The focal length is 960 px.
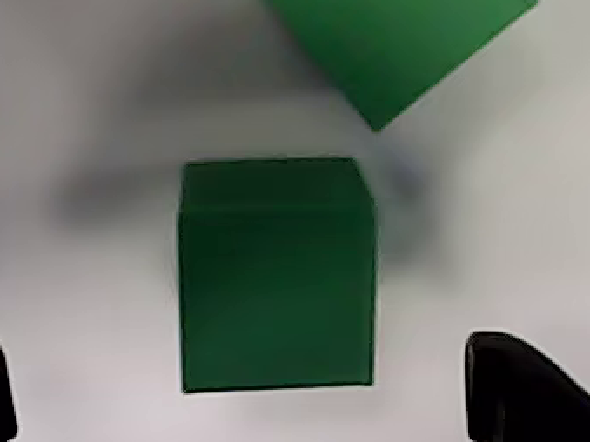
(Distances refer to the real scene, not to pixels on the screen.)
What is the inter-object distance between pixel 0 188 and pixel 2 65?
15 millimetres

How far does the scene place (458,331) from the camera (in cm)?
12.4

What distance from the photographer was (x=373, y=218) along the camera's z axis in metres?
0.10

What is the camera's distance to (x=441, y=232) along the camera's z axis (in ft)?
0.39

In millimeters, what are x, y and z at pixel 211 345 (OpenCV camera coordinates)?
(-9, 13, 101)

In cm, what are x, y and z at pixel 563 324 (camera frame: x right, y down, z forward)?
(3.6, 1.4, 12.6)

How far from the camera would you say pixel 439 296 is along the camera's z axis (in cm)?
12.2

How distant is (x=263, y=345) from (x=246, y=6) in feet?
0.12

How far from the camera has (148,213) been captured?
11.3cm

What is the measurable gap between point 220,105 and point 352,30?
0.96 inches

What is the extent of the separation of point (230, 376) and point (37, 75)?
0.133 feet

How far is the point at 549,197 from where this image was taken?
0.392ft

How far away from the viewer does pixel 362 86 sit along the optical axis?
0.09m

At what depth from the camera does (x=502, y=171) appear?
117 millimetres

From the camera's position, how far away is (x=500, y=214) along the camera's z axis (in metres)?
0.12

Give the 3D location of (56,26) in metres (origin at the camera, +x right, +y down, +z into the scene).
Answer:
(-0.027, -0.022, 0.104)

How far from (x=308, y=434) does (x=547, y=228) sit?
0.04m

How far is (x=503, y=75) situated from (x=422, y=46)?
2.6 cm
